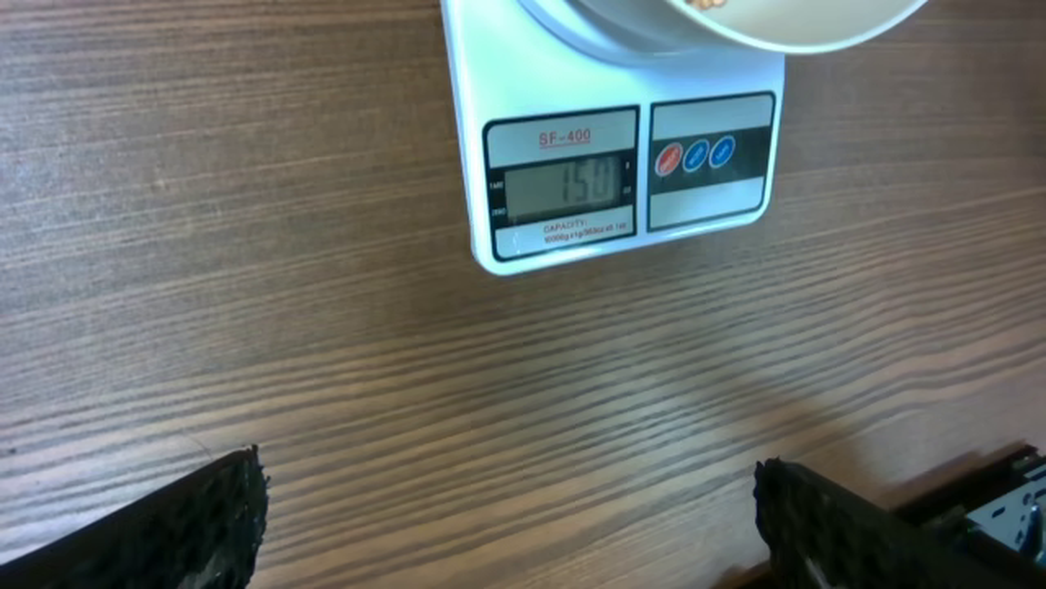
Let's figure out how wide the display is. Use a full sentence.
=> The span of the display from edge to edge is 19 millimetres.
